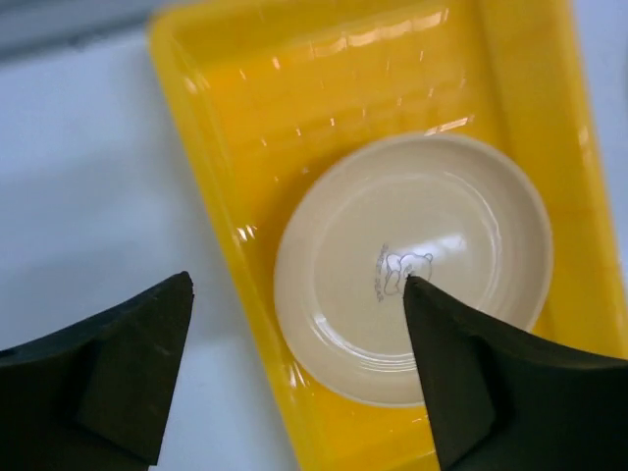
In the wrist camera image, does the round cream plastic plate @ x=439, y=208 need to be moved right or left to be at the yellow bin @ x=278, y=87? Answer: left
If the robot picked up the yellow bin @ x=278, y=87 and carried it over to the round cream plastic plate @ x=439, y=208, would it move up or down in the image? Answer: down
If the gripper were moved 0.2 meters forward, would its fingertips pass beyond the round cream plastic plate @ x=439, y=208? (yes/no) Answer: yes
